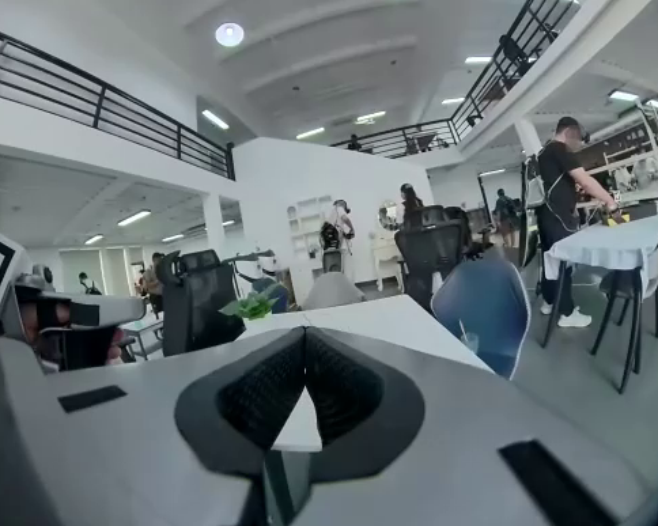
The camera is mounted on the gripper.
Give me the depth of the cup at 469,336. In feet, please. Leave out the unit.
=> 2.6
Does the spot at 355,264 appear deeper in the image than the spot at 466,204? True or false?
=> False
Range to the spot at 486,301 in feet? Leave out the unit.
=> 2.5
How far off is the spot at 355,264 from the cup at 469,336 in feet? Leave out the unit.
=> 9.3
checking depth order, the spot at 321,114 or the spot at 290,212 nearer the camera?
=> spot at 290,212
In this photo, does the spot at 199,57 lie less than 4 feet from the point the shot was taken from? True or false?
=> False
